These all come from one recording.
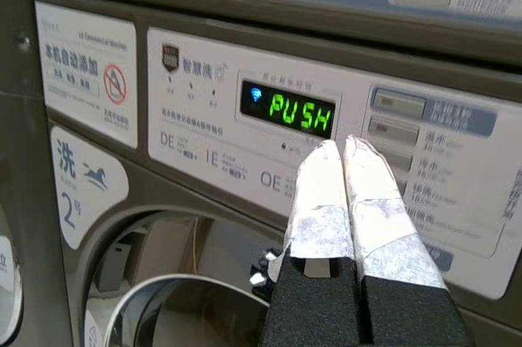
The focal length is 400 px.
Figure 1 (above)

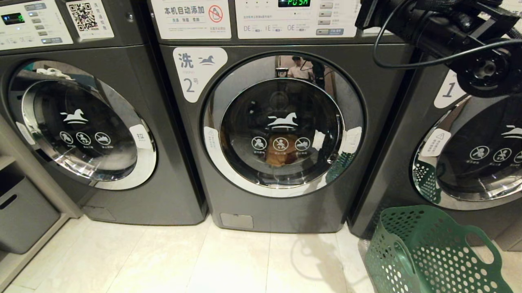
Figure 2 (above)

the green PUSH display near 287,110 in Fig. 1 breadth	0.02 m
